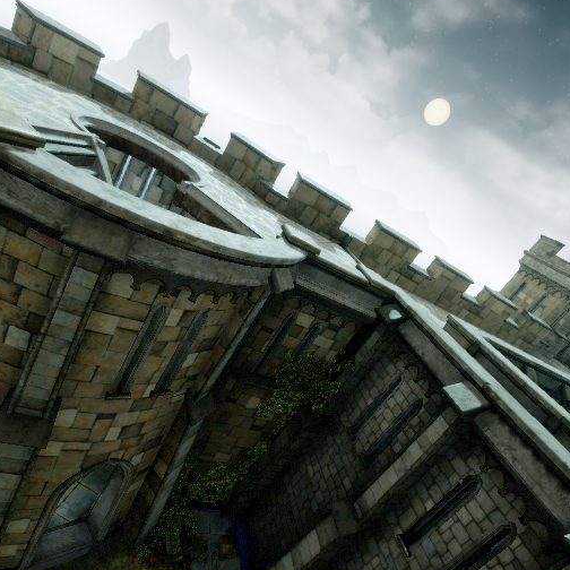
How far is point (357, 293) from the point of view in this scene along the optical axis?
11.0 meters

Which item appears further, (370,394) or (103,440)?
(370,394)

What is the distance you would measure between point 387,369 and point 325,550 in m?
5.09

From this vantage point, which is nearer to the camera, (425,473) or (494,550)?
(494,550)

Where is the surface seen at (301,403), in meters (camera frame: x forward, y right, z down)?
(12.90, 0.59, 4.23)

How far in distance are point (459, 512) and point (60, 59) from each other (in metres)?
16.1

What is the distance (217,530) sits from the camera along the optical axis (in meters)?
12.9

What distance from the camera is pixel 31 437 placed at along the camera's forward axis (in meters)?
6.91

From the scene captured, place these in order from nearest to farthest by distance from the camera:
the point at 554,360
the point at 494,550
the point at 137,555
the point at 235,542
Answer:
the point at 494,550
the point at 137,555
the point at 235,542
the point at 554,360

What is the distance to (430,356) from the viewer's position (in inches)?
378

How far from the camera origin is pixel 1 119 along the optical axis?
16.7 ft

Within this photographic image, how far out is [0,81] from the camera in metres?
8.05

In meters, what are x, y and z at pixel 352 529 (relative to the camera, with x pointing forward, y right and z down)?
(9.09, 1.71, 6.21)

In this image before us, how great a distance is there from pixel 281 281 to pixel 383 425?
5.42m

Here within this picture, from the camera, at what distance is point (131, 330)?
7100mm

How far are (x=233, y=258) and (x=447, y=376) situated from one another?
6099 mm

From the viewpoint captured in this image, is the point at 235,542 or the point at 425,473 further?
the point at 235,542

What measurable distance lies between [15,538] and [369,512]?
28.6 feet

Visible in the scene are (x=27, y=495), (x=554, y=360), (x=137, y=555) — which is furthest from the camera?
(x=554, y=360)

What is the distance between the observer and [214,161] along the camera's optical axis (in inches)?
548

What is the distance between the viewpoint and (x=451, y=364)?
29.5 feet

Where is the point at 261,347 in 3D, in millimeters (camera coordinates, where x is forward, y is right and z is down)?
(11326, -729, 1970)

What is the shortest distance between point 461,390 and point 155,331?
6.83m
